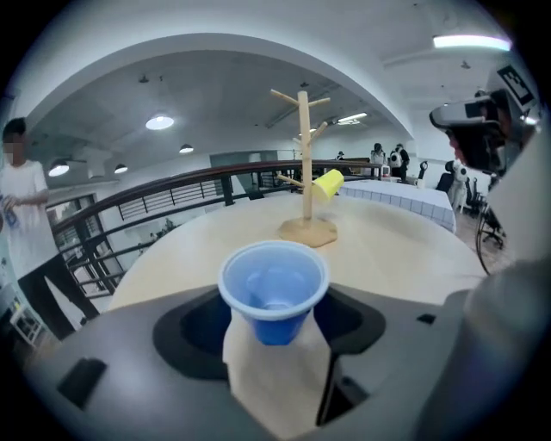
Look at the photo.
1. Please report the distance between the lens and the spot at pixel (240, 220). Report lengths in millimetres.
482 millimetres
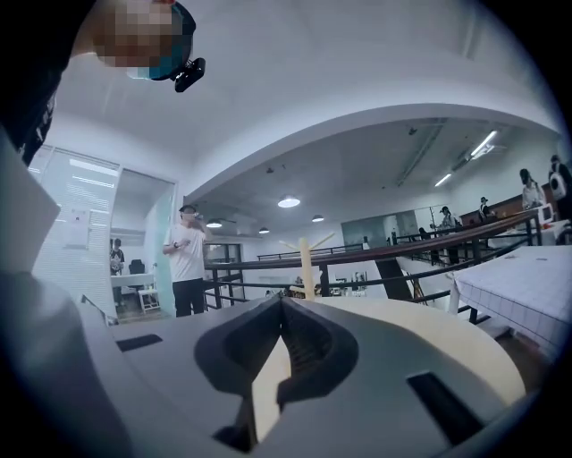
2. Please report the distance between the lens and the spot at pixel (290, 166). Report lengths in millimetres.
3335 millimetres
